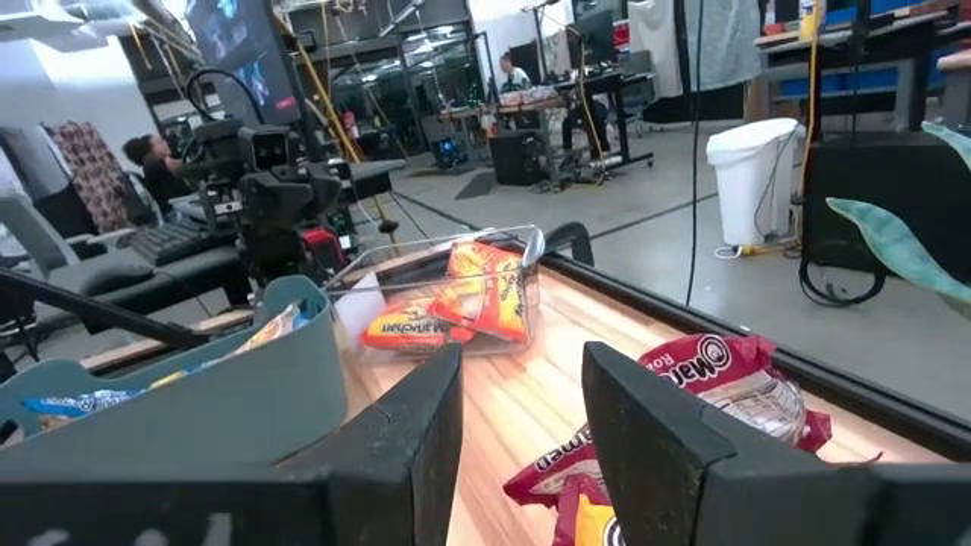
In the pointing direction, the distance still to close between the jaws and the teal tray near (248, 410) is 24.4 centimeters.
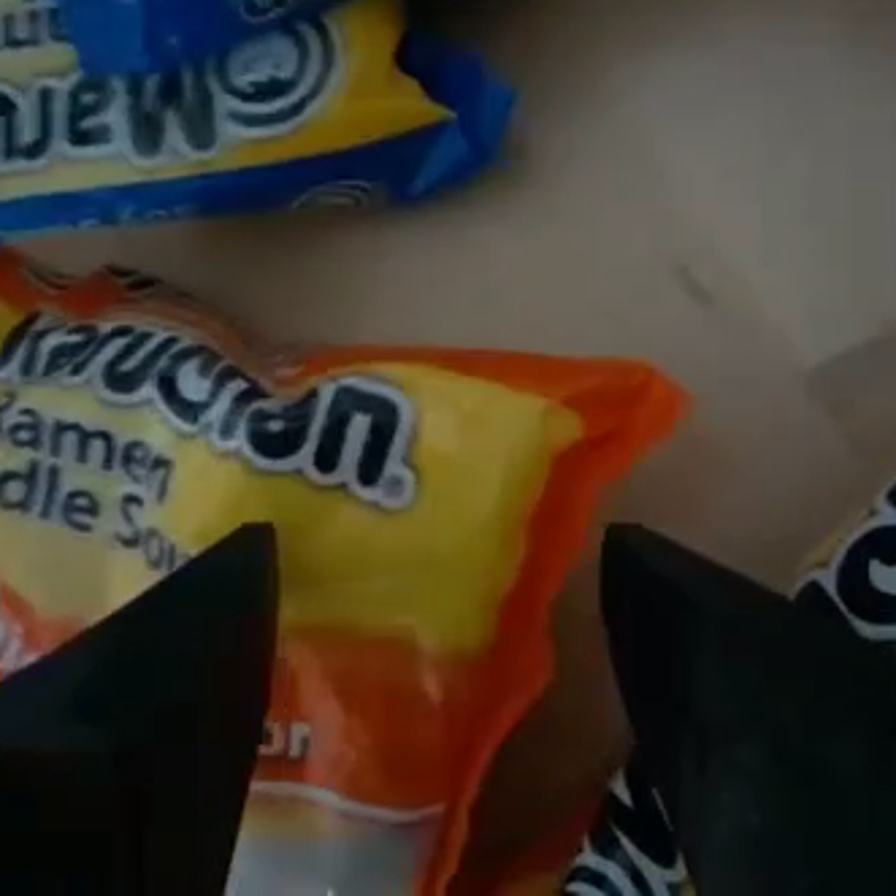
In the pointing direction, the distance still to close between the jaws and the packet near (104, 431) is 1.0 centimeters.
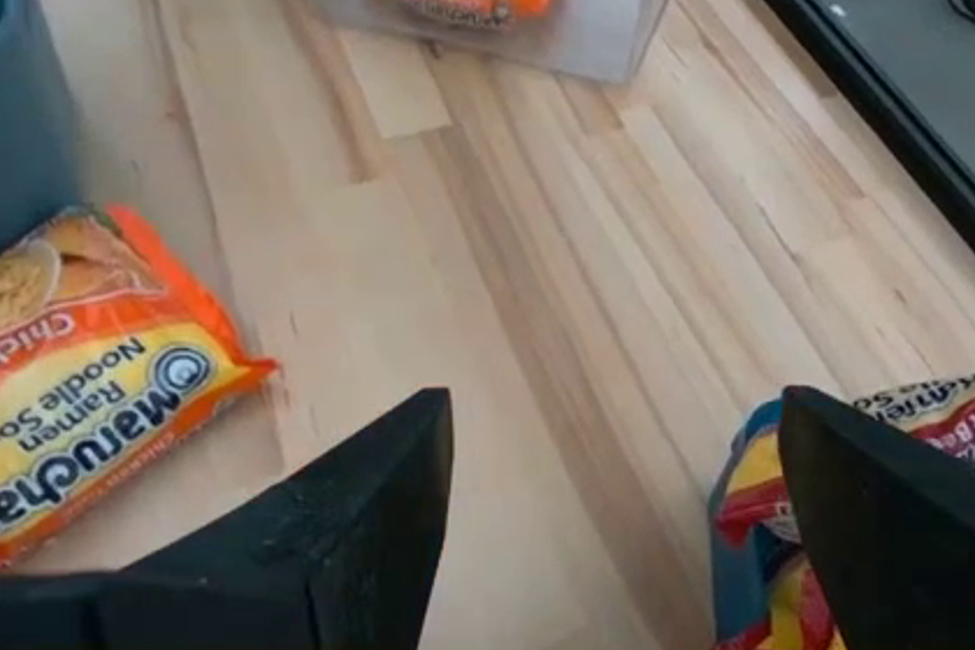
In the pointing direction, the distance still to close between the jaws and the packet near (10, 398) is 14.1 centimeters.
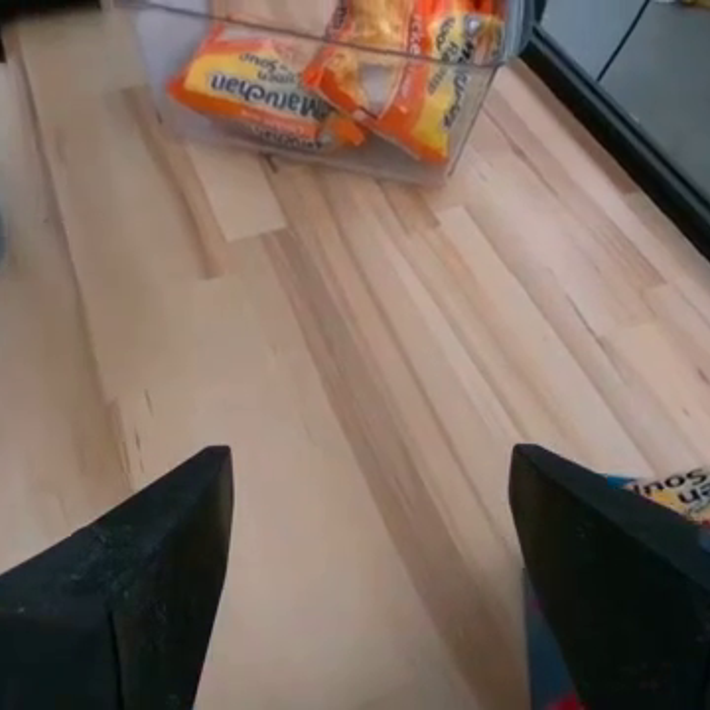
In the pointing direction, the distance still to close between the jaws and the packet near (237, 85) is 36.6 centimeters.
